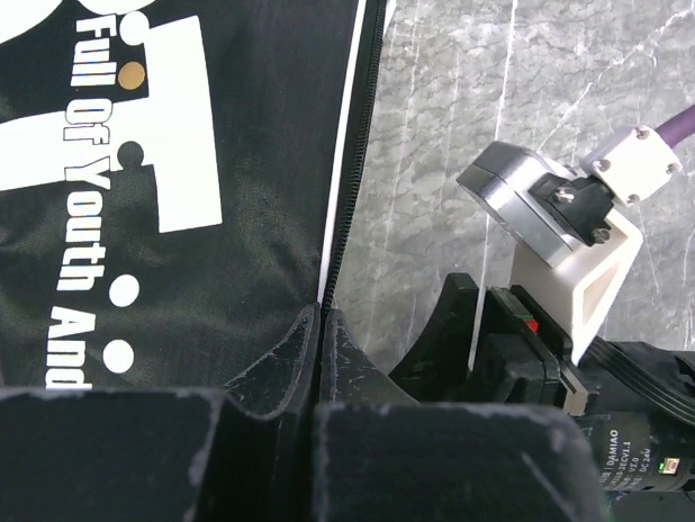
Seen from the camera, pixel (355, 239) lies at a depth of 11.1 in.
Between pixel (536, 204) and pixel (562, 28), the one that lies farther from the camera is pixel (562, 28).
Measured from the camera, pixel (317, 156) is 7.4 in away.
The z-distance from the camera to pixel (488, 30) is 12.9 in.
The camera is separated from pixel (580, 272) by 5.7 in.
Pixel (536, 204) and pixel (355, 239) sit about 5.9 in from each other.
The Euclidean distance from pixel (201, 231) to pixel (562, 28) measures 13.2 in.
